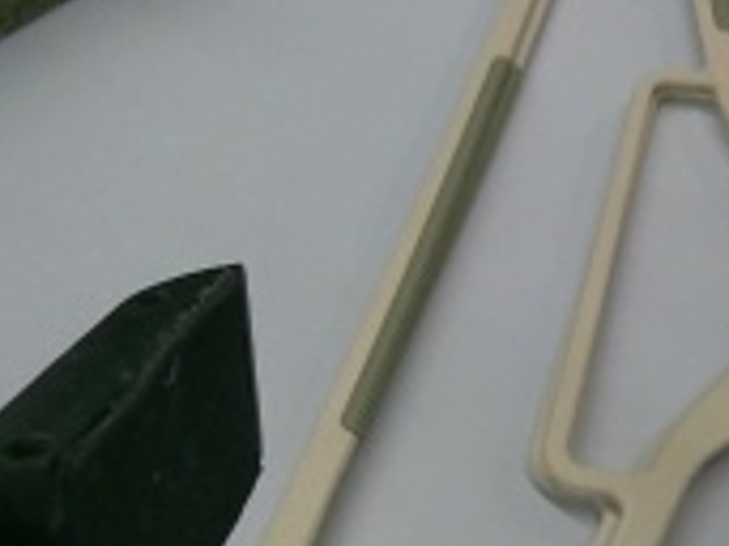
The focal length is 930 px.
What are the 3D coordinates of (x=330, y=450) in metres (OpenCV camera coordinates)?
(-0.008, 0.044, 0.239)

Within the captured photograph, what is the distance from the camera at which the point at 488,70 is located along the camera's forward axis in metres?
0.319

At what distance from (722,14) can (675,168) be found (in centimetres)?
7.8

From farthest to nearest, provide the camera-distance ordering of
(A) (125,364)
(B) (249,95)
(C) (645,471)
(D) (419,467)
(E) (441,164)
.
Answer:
(B) (249,95), (E) (441,164), (D) (419,467), (C) (645,471), (A) (125,364)

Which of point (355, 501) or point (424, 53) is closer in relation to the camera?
point (355, 501)

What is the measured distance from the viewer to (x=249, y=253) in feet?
0.985

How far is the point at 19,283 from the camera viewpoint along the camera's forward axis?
318 mm

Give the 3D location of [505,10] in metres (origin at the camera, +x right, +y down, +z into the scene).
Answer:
(0.053, -0.099, 0.345)

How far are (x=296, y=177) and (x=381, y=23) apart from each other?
0.282 ft

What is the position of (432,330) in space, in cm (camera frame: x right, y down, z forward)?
(2.0, 1.6, 26.1)

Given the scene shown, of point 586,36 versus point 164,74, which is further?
point 164,74

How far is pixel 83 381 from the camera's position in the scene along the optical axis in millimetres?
81

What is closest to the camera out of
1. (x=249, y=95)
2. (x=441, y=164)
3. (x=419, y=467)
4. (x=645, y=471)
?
(x=645, y=471)

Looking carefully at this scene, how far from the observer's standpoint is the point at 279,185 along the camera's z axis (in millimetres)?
318

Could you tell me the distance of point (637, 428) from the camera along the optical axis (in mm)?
225

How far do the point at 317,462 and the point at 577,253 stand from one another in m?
0.095

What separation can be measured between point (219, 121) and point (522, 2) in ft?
0.395

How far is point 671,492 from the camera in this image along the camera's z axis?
0.208m

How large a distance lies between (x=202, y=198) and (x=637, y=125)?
146 millimetres

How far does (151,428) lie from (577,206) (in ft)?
0.709

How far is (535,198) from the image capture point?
0.935ft

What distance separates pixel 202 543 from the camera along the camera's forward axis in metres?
0.091

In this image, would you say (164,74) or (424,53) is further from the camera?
(164,74)
